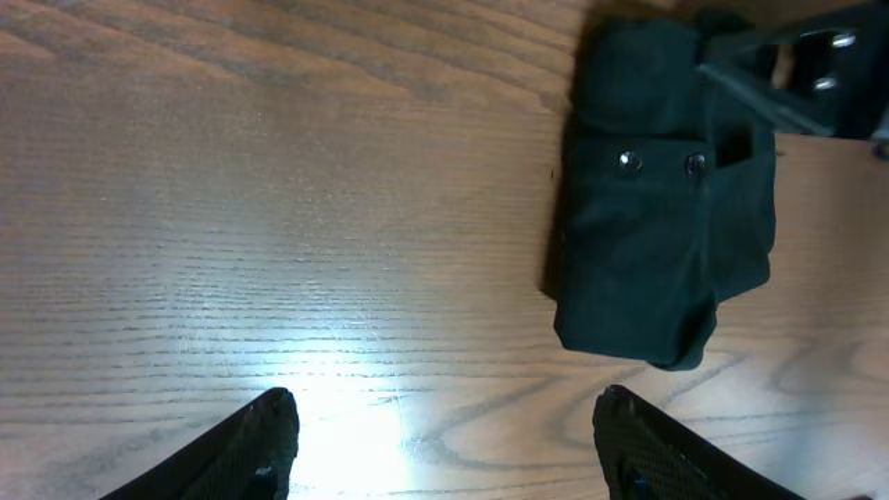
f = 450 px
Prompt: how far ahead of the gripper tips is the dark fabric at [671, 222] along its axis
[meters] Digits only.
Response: 0.177

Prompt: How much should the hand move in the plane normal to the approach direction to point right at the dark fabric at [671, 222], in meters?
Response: right by 0.133, down by 0.031

